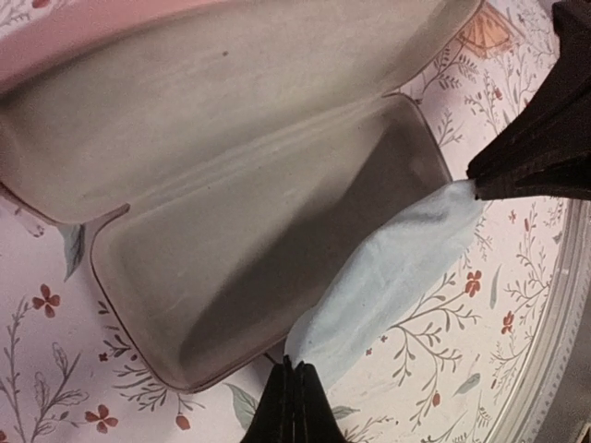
1. farther from camera: point (x=494, y=305) than point (x=175, y=359)?
1: No 2: Yes
2
2. Which sits in front relative to the camera, point (x=289, y=266) or point (x=167, y=350)?
1: point (x=167, y=350) 2: point (x=289, y=266)
1
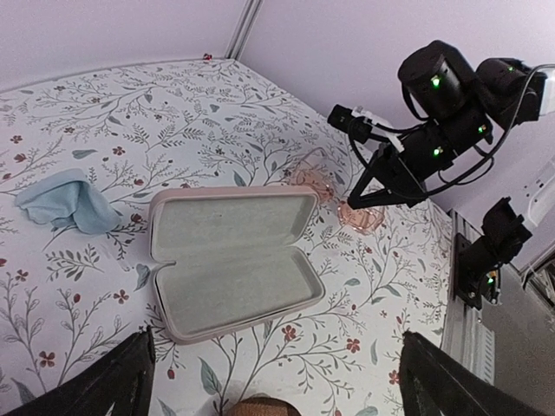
3. farther from camera: point (x=316, y=349) than point (x=494, y=240)?
1: Yes 2: No
2
4. Which sits in front relative to the camera, point (x=402, y=215) or point (x=447, y=202)?
1: point (x=447, y=202) 2: point (x=402, y=215)
2
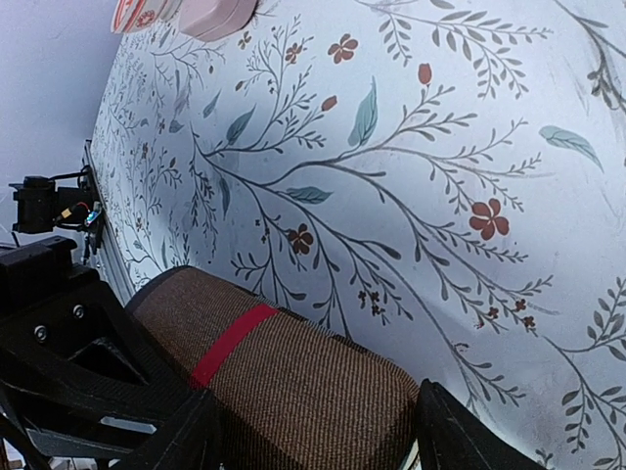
5. farther from camera: point (x=297, y=92) than point (x=511, y=283)?
1: Yes 2: No
1
6. Which sits in front relative to the camera, point (x=592, y=203) or point (x=480, y=57)?
1: point (x=480, y=57) 2: point (x=592, y=203)
2
